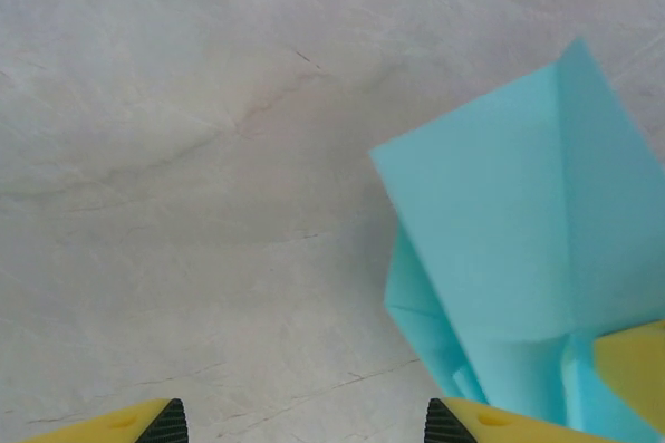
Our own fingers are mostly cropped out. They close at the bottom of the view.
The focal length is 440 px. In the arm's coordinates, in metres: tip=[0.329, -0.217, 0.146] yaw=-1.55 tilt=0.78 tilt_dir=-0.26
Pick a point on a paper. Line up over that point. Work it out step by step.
Paper: pixel (527, 193)
Going straight down, the gripper lands at: (232, 403)
Error right in the picture ≈ 0.101 m
Error up in the picture ≈ 0.079 m
Picture right, in the arm's axes = (cos(yaw), sin(yaw)) = (cos(-1.55), sin(-1.55)) = (0.021, -1.000)
Picture up, in the arm's axes = (-sin(yaw), cos(yaw)) = (1.000, 0.021)
Move = error right × picture right + error up × picture up = 0.101 × (0.021, -1.000) + 0.079 × (1.000, 0.021) = (0.081, -0.099) m
New position = tip + move = (0.329, -0.217) + (0.081, -0.099) = (0.410, -0.316) m
Distance to move = √(0.081² + (-0.099)²) = 0.128 m
Lined up before moving (within 0.02 m)? 0.128 ≥ 0.02, so no
